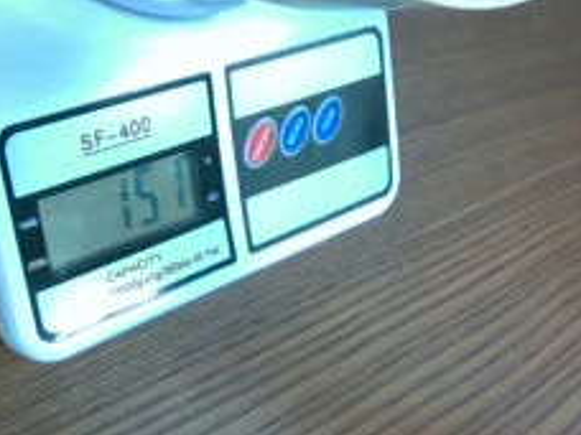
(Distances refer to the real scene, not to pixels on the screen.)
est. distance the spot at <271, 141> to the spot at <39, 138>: 77 millimeters
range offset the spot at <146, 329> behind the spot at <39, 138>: 49 millimeters
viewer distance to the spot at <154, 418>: 241 millimeters
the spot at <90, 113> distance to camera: 199 millimeters
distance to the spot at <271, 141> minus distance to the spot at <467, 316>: -101 millimeters
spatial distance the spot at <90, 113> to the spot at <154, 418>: 95 millimeters
